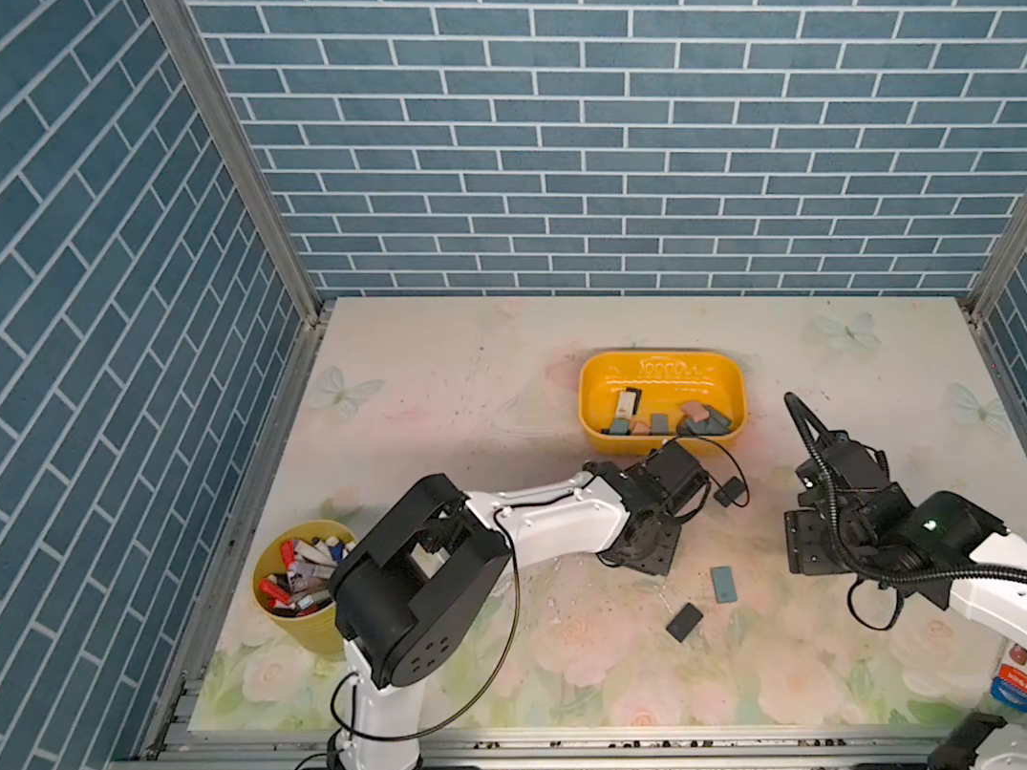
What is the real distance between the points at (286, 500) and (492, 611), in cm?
35.4
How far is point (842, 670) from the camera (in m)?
0.847
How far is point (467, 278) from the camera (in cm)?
123.7
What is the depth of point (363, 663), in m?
0.528
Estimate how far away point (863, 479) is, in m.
0.618
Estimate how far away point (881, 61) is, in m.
0.934
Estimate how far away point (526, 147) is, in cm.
103.1
